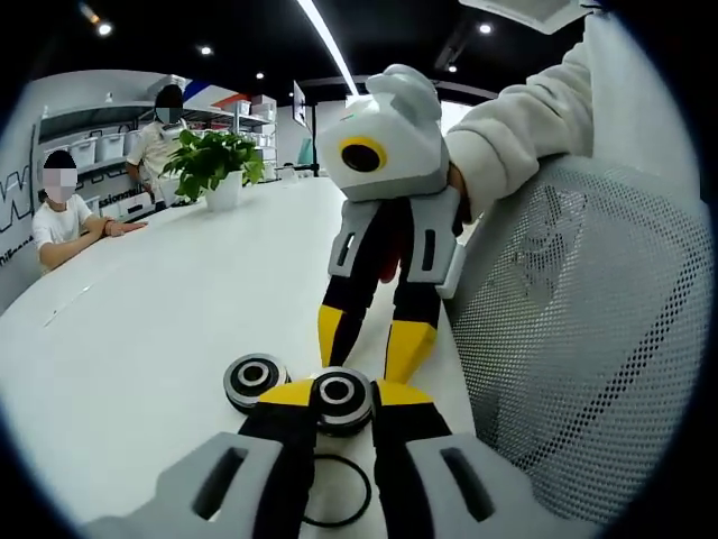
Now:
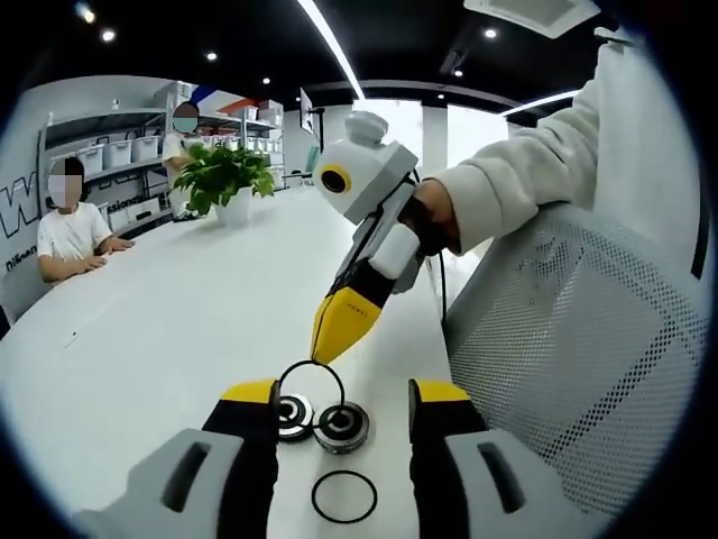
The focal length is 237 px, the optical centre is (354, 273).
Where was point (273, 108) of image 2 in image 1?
[266, 103]
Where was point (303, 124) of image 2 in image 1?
[296, 116]
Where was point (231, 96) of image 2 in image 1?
[225, 91]
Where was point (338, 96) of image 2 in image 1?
[331, 91]
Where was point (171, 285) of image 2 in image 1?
[153, 262]
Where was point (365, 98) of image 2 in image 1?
[358, 94]
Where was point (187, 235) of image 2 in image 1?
[176, 220]
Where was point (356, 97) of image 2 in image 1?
[349, 92]
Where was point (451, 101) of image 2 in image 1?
[445, 98]
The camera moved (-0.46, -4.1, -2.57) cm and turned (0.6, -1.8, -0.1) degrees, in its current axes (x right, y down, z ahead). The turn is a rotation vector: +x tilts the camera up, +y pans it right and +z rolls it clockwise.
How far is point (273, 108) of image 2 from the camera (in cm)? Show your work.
Match in image 1: (266, 103)
Lens distortion: too large to triangulate
Estimated depth ≈ 331.4 cm
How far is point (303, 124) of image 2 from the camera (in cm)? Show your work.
Match in image 1: (296, 116)
Lens distortion: too large to triangulate
Estimated depth ≈ 163.6 cm
